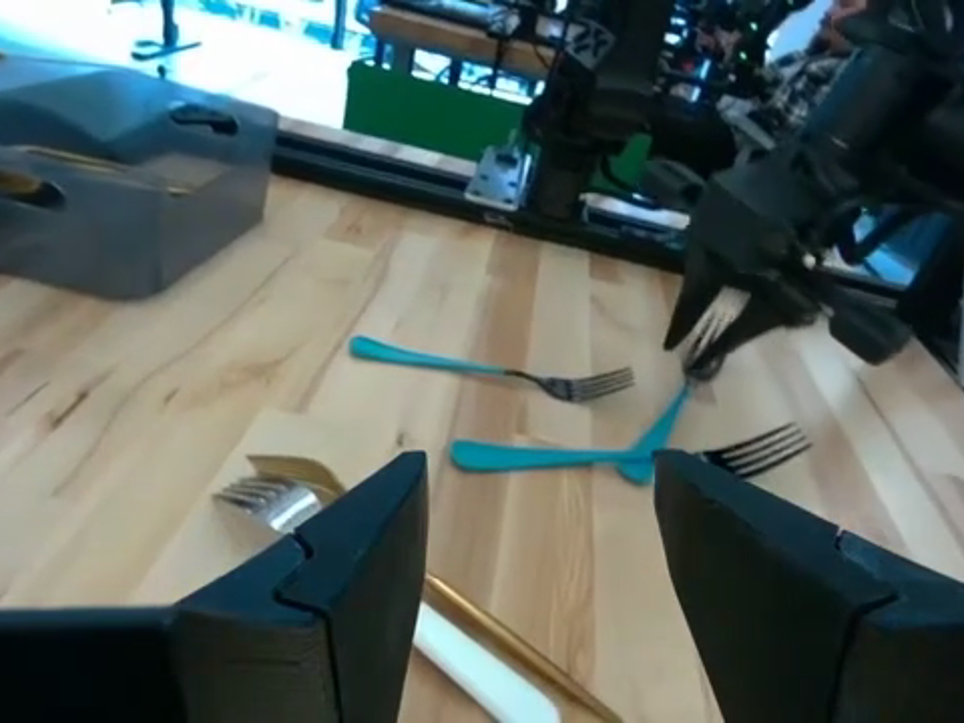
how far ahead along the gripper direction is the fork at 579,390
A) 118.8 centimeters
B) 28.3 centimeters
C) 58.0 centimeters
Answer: B) 28.3 centimeters
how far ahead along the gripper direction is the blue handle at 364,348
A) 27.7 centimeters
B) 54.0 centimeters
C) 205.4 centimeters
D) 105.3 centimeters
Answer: A) 27.7 centimeters
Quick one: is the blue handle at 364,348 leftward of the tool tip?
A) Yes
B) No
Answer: A) Yes
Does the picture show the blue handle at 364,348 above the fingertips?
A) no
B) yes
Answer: B) yes
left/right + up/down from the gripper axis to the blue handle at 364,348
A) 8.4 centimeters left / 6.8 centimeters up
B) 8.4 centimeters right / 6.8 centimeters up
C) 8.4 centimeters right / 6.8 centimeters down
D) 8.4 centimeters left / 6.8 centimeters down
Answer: D) 8.4 centimeters left / 6.8 centimeters down
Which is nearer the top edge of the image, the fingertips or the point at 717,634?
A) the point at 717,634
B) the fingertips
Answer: B) the fingertips
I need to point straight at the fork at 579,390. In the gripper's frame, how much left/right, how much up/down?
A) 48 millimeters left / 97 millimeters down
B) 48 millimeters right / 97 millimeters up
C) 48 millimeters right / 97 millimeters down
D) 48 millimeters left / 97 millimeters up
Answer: C) 48 millimeters right / 97 millimeters down
